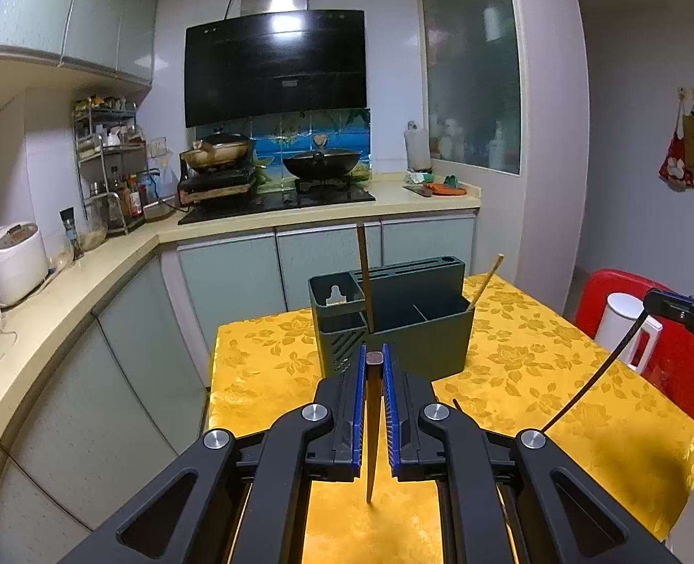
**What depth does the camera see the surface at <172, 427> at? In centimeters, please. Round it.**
83 centimeters

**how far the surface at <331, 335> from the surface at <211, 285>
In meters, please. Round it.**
0.84 meters

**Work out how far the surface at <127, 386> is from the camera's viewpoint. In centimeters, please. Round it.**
64 centimeters

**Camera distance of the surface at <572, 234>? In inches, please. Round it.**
35 inches

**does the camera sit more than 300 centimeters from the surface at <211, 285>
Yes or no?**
no

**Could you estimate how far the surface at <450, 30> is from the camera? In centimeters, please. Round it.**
97 centimeters

